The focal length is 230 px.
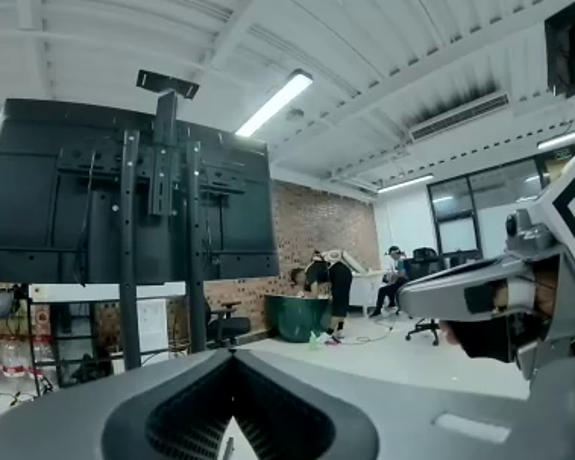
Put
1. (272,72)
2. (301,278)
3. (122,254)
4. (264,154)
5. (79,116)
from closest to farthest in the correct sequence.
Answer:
(122,254)
(79,116)
(264,154)
(272,72)
(301,278)

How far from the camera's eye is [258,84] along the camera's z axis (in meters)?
2.147

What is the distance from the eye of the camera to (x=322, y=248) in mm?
4112

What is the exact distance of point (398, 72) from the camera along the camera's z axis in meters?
2.148

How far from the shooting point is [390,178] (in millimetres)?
5237

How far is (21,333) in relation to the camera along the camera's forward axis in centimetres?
89.2

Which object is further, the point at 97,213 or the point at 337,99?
the point at 337,99

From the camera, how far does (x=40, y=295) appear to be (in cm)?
83.2

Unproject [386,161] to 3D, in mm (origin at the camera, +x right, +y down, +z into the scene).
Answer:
(1691, -1142, 3844)

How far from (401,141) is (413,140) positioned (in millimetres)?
618

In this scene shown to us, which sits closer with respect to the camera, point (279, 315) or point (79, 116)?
point (79, 116)

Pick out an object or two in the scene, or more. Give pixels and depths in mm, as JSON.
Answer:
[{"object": "screen stand", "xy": [129, 248], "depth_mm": 508}]

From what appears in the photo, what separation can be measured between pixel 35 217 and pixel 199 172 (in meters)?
0.553

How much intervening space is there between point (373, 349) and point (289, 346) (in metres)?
0.988

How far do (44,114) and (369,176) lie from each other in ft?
17.299

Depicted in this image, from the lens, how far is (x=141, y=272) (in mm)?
597

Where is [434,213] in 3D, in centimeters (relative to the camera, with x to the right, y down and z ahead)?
(317.6, -37.1, 477.1)

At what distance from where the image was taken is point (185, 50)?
5.104 feet
